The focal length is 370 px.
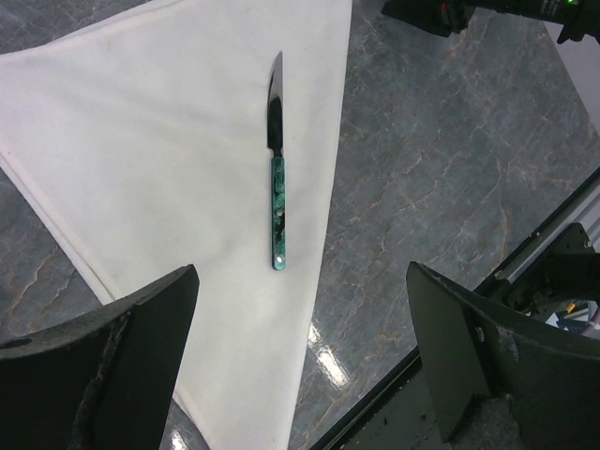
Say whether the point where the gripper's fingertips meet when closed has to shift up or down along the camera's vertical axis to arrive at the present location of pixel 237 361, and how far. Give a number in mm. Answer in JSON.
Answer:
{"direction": "down", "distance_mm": 110}

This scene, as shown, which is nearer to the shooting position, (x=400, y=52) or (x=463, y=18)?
(x=463, y=18)

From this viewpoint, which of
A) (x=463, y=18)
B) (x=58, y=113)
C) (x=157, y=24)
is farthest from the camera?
(x=463, y=18)

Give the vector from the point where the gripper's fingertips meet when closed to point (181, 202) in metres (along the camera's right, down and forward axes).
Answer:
(-0.114, -0.041, 0.194)

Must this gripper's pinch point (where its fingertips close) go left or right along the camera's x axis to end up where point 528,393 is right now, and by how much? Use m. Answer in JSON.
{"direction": "right", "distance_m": 0.043}

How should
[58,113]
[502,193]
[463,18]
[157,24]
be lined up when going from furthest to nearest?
[502,193]
[463,18]
[157,24]
[58,113]

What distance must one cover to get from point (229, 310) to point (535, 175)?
48.2cm

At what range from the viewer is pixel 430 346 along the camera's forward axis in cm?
12.1

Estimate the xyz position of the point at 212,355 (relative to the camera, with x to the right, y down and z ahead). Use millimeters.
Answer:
(-86, 120, 340)

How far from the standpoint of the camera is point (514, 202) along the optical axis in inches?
20.32

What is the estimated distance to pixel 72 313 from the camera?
302 mm

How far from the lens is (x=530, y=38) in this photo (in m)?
0.572

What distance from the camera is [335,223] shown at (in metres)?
0.404

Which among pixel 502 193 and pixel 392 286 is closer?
pixel 392 286

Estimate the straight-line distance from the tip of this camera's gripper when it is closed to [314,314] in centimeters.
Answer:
24.5

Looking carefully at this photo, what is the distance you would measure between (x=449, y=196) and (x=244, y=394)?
33.7cm

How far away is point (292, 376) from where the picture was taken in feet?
1.205

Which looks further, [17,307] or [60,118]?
[60,118]

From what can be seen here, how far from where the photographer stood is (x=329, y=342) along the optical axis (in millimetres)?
386

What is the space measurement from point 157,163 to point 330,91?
20.5 cm

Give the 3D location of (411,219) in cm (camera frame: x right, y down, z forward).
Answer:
(12.8, -0.8, 44.4)

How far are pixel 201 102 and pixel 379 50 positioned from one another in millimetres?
237

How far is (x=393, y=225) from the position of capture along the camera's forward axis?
1.420 feet

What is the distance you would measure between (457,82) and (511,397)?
20.16 inches

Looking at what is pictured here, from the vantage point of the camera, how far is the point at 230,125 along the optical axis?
0.368 meters

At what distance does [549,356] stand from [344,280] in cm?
34.1

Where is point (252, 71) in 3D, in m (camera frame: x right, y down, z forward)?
(-0.055, -0.162, 0.384)
